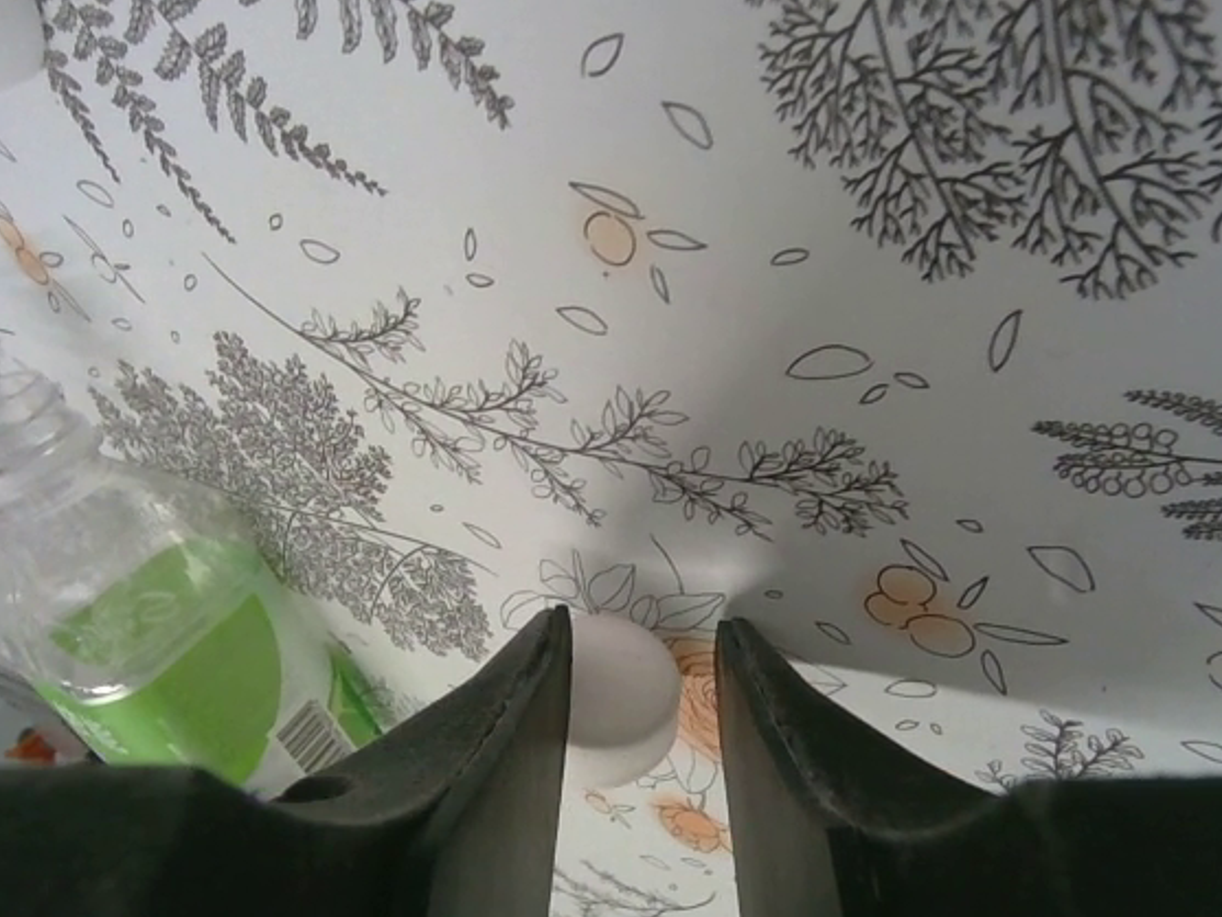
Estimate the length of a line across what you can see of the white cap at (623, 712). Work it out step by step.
Real size ≈ 2.9 cm
Edge pixels: (623, 784), (625, 620)
Size in the image = √((625 − 623)² + (784 − 620)²) = 164 px
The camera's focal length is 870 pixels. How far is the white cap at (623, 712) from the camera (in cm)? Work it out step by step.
Distance = focal length × real size / size in the image = 870 × 2.9 / 164 = 15.4 cm
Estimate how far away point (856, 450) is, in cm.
11.2
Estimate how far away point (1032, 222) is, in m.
0.084
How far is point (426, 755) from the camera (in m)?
0.084
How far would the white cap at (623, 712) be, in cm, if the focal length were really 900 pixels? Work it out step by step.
Distance = focal length × real size / size in the image = 900 × 2.9 / 164 = 15.9 cm
